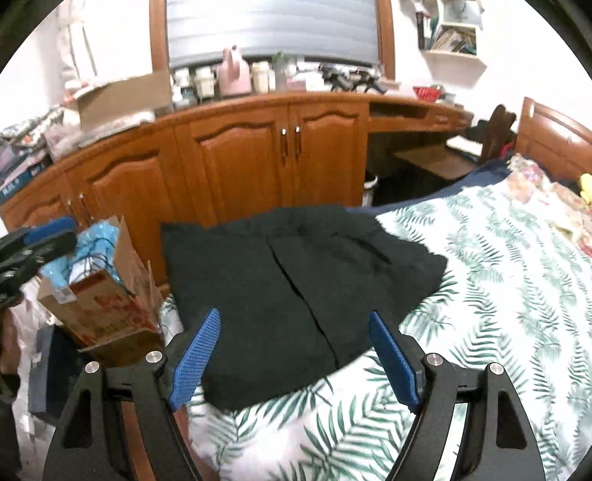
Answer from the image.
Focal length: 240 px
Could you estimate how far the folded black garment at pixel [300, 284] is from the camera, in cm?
26.3 centimeters.

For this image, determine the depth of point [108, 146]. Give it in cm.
48.9 centimeters.

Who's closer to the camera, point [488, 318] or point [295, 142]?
Point [488, 318].

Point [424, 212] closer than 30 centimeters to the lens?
No.

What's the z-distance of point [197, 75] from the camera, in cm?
74.7 centimeters.

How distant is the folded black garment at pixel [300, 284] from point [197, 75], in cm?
98.0 centimeters.

